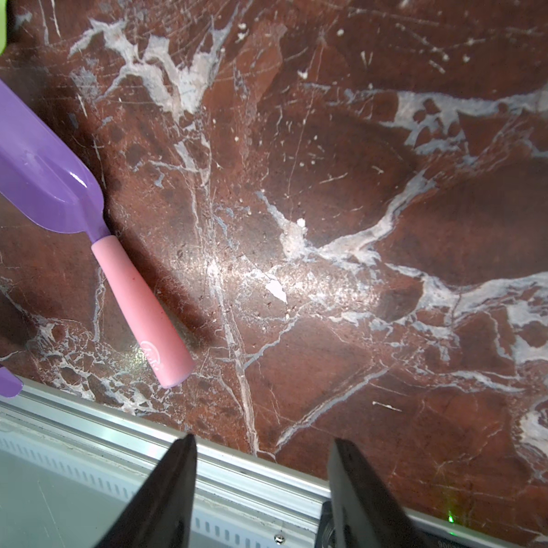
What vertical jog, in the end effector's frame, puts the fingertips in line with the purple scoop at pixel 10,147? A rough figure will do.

Move the gripper 3 inches up.

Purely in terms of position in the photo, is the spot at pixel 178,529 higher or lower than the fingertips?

The spot at pixel 178,529 is lower in the photo.

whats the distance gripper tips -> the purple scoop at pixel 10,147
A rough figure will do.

9 inches, roughly.

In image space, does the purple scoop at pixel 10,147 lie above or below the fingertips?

The purple scoop at pixel 10,147 appears above the fingertips in the picture.

